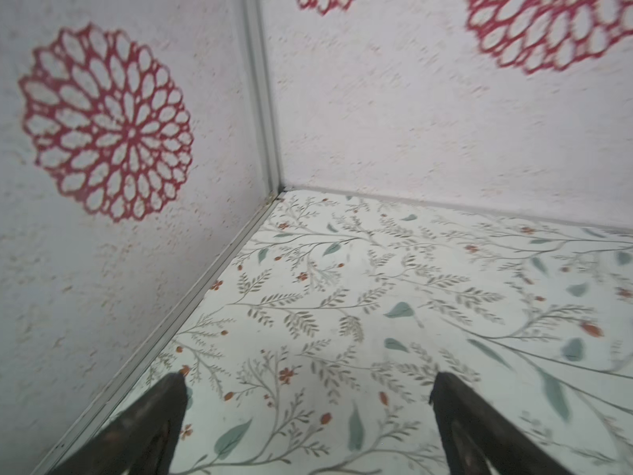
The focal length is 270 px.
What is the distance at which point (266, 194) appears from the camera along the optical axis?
0.533 meters

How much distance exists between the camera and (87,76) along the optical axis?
226 mm

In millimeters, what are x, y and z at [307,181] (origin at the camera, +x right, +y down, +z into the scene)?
(-20, -104, 529)

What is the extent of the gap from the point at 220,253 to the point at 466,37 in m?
0.434

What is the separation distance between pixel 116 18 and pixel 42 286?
0.235 metres

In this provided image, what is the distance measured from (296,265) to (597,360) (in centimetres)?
30.0

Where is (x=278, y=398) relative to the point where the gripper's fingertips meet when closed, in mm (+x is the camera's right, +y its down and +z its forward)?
(-29, 78, 131)

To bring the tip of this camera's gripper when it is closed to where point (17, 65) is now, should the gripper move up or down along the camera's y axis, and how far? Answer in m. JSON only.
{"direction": "up", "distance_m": 0.167}

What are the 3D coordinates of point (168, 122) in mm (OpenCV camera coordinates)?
(-175, -128, 309)

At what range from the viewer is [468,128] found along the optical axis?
0.397 meters

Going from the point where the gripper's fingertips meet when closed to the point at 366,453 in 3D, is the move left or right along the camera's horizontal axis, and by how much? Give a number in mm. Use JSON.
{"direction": "right", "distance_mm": 40}

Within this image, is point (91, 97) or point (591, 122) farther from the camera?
point (591, 122)

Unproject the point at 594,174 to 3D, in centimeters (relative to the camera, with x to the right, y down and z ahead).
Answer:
(38.6, -8.2, 38.1)

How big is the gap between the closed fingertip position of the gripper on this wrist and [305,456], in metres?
0.142

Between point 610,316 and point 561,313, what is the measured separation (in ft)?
0.139

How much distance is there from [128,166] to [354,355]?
29.0cm

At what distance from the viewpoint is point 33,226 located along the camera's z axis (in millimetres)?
208

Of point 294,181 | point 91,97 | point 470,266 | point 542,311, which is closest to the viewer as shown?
point 91,97

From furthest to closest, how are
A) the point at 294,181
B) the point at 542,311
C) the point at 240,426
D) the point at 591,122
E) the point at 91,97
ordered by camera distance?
the point at 294,181 > the point at 591,122 > the point at 542,311 > the point at 91,97 > the point at 240,426

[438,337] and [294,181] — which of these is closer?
[438,337]

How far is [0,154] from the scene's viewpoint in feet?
0.604

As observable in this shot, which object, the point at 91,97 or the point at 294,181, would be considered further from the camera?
the point at 294,181

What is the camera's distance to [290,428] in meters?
0.209

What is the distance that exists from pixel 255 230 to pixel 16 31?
11.38 inches

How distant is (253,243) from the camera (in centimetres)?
38.2

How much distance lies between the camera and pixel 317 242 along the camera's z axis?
0.376 metres

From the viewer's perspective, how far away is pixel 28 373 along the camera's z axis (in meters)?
0.219
